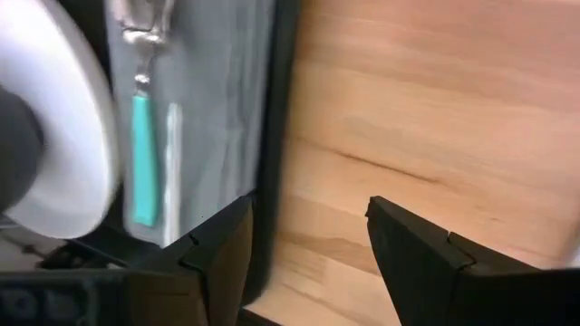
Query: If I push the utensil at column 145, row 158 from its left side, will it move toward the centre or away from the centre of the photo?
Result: Toward the centre
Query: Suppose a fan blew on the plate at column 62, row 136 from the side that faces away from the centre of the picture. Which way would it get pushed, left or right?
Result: Right
